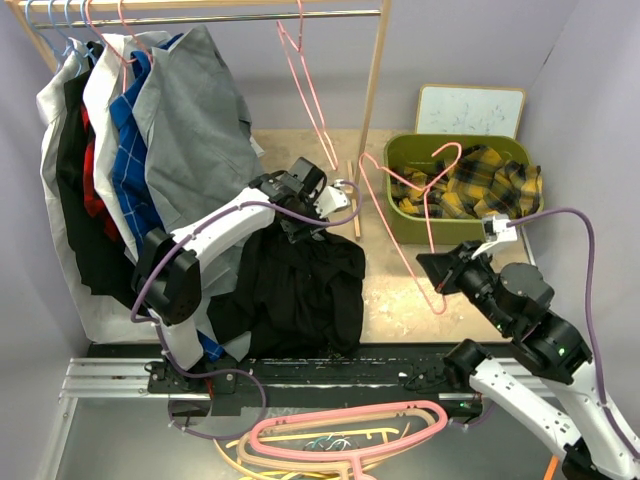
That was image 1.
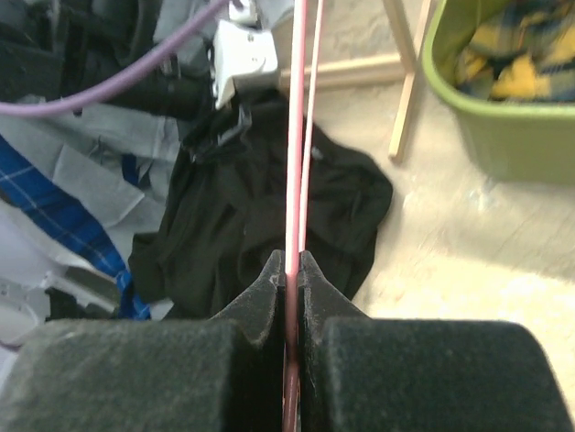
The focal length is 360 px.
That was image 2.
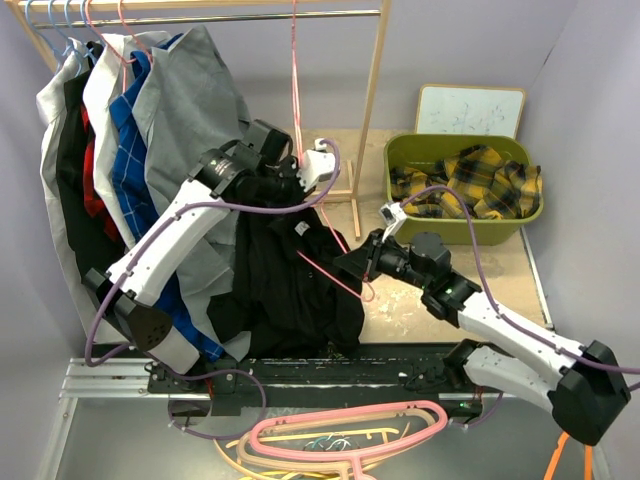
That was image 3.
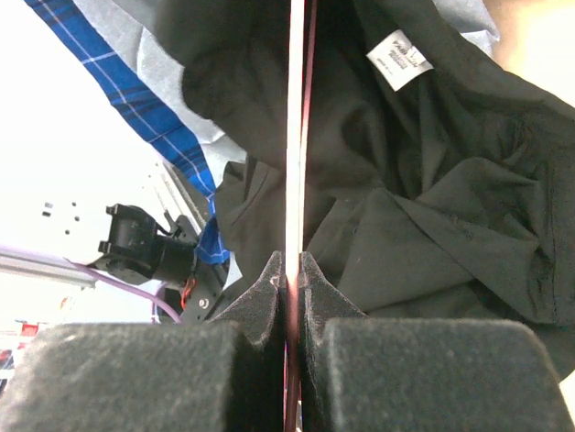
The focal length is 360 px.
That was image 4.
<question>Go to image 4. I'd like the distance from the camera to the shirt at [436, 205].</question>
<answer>Roughly 22.1 cm from the viewpoint.</answer>
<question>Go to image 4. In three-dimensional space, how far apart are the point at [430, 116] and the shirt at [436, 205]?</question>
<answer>Somewhere around 6.2 cm.</answer>
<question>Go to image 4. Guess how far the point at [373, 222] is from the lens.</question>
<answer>23.2 cm from the camera.</answer>
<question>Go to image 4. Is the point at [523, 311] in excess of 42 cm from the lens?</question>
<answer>no</answer>
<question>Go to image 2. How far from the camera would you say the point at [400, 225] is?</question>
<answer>The point at [400, 225] sits about 43.1 cm away.</answer>
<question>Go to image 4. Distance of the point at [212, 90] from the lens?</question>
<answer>It's 20.2 cm away.</answer>
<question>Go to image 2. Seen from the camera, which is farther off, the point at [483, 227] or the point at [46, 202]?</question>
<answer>The point at [46, 202] is further.</answer>
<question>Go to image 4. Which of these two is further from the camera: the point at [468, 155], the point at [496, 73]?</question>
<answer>The point at [468, 155] is further away.</answer>
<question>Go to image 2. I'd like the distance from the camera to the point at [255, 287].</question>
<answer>10.2 cm from the camera.</answer>
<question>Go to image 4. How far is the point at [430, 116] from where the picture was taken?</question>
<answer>Roughly 23.8 cm from the viewpoint.</answer>
